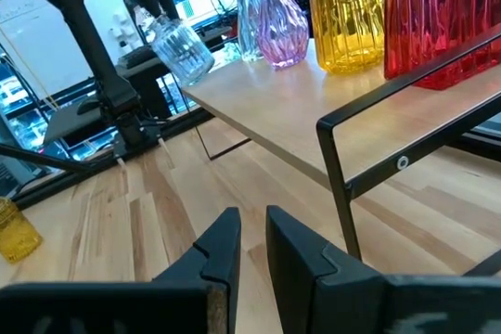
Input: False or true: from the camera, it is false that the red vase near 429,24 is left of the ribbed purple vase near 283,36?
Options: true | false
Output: true
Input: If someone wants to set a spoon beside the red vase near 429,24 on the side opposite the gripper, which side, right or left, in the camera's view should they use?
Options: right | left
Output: right
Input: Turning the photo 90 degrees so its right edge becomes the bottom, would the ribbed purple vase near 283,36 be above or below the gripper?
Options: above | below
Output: below
